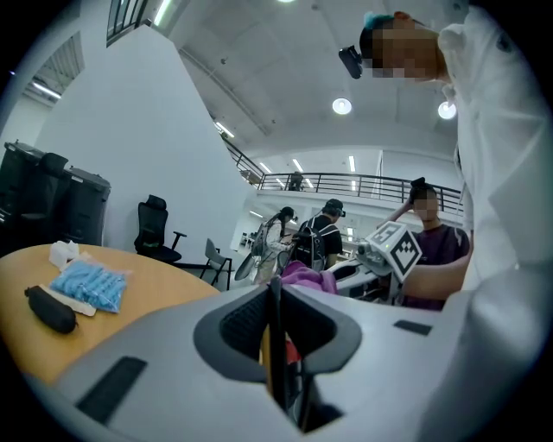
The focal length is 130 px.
Out of the spot at pixel column 330, row 109 and the cloth at column 304, row 276, closest to the camera is the cloth at column 304, row 276.
The depth of the spot at pixel column 317, row 204 is 3.8 meters.
Measured from the camera, the spot at pixel column 244, row 128 is 5.6 meters away.
The spot at pixel column 200, row 224 lies at roughly 2.2 meters from the camera.
